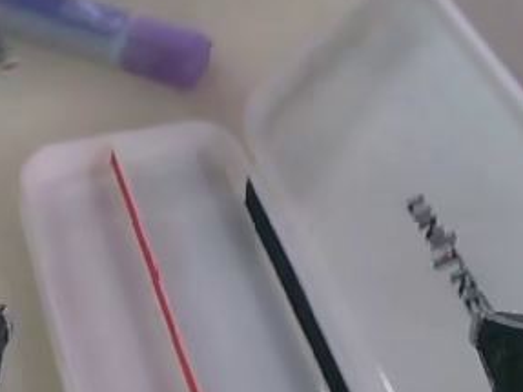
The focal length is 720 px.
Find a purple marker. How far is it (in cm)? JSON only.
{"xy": [163, 51], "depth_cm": 31.1}
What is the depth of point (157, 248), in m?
0.27
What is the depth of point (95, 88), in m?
0.31
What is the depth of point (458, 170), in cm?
22.3
